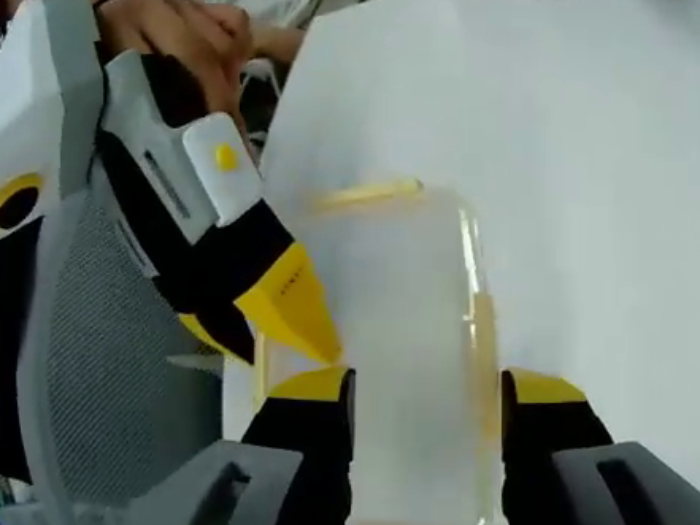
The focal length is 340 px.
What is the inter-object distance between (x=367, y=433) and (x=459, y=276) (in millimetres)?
121

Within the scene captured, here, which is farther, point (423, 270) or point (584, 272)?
point (423, 270)

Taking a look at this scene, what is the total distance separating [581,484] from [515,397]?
0.045 metres

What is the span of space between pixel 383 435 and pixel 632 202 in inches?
9.10

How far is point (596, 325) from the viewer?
16.0 cm

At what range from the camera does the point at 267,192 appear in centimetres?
30.9

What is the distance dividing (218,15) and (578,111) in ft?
0.856

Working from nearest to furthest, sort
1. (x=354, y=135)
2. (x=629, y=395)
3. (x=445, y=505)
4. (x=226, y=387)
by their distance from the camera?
1. (x=629, y=395)
2. (x=445, y=505)
3. (x=226, y=387)
4. (x=354, y=135)

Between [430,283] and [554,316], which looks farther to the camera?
[430,283]

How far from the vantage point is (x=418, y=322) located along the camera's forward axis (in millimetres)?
211

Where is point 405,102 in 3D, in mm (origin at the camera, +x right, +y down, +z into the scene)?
(46, -144, 276)

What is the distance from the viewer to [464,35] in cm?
27.9

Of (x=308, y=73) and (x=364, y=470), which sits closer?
(x=364, y=470)

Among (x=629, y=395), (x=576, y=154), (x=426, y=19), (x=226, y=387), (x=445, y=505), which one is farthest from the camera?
(x=426, y=19)

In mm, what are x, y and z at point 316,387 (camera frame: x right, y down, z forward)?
(-11, 37, 96)

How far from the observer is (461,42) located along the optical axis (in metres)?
0.278

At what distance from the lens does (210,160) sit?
8.4 cm

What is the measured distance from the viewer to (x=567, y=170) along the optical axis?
0.639ft

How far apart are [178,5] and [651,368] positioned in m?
0.311

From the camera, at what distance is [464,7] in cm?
29.8

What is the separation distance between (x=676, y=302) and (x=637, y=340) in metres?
0.040

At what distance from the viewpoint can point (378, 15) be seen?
35.3cm

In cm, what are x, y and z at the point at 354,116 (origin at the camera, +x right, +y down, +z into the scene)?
(0.1, -13.6, 29.6)
